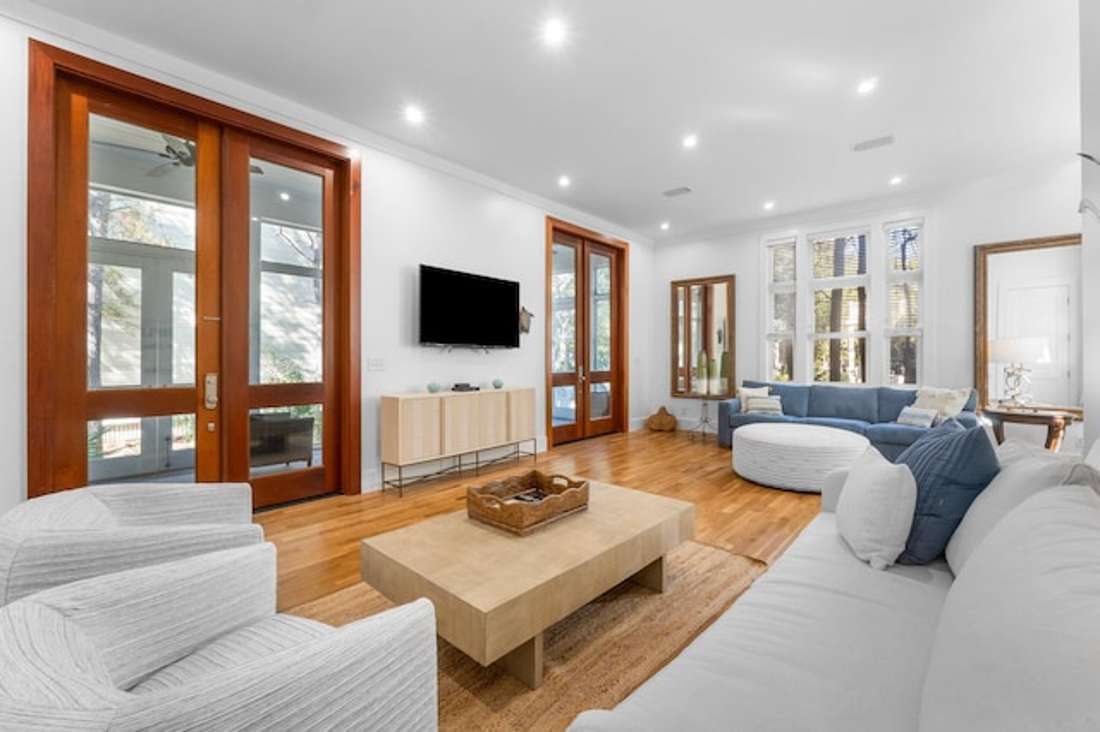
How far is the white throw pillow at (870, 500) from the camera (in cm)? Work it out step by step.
Opposite edges: (904, 464), (873, 568)
Real size: about 35.2 cm
Size in pixels = sqrt((904 - 873)^2 + (568 - 464)^2) = 109 px
Focal length: about 470 px
Depth = focal length * real size / size in pixels = 470 * 35.2 / 109 = 151.8 cm
